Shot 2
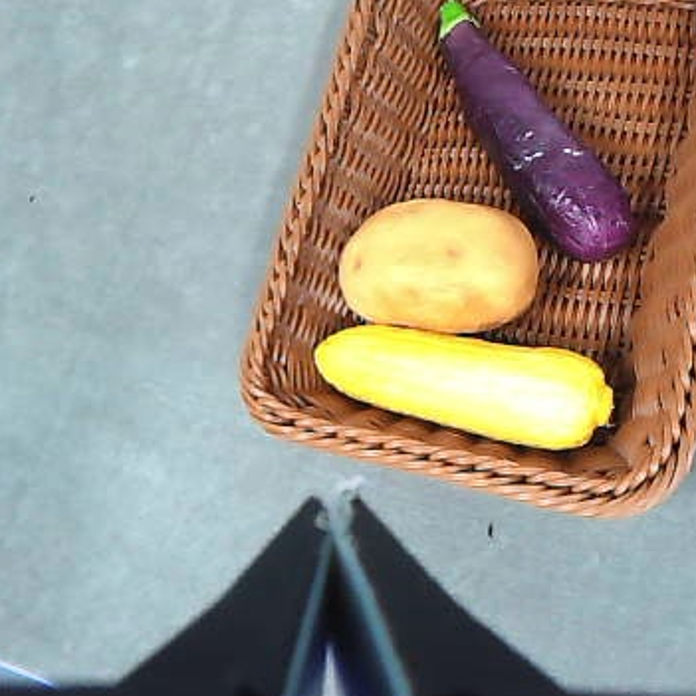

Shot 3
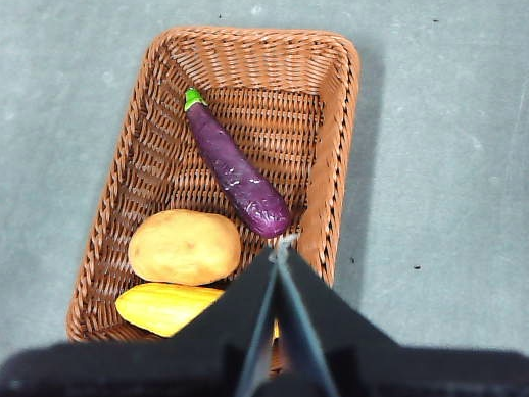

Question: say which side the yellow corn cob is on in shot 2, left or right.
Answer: right

